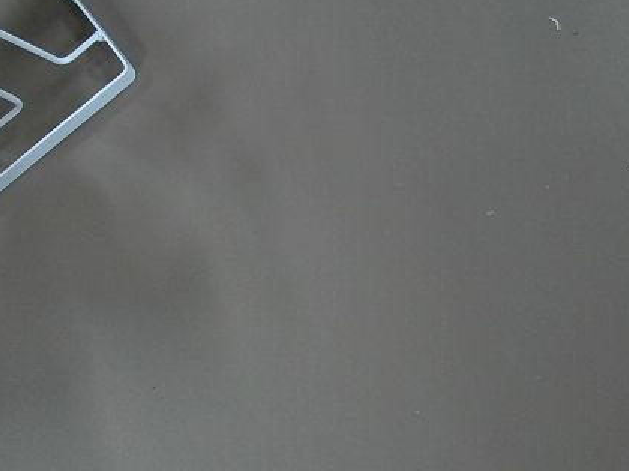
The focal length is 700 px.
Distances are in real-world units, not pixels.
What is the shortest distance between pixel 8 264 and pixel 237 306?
13.1 cm

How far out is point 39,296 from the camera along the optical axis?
38.4 centimetres

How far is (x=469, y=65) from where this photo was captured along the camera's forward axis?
372 mm

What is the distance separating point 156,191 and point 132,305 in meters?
0.064

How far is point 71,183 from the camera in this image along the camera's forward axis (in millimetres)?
385

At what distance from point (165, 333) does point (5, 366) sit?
9.2 centimetres

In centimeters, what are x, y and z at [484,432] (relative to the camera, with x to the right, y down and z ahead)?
(8.8, 10.2, 36.2)

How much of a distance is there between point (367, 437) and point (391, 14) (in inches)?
8.88

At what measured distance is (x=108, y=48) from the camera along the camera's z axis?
384 millimetres

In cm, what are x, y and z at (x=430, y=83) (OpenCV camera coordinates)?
(6.2, -8.1, 37.3)

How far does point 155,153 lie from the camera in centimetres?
38.2

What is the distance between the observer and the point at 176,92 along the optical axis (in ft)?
1.257

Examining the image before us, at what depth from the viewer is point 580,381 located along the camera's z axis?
35.9 cm

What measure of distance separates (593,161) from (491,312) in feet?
0.312

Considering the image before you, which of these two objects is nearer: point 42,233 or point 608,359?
point 608,359

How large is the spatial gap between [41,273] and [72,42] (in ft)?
0.424

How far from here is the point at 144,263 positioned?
0.380m

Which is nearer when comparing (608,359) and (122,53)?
(608,359)

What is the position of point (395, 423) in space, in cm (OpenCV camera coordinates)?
(4.2, 9.9, 36.5)

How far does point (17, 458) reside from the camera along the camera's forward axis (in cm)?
38.0

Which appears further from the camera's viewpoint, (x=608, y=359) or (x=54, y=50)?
(x=54, y=50)
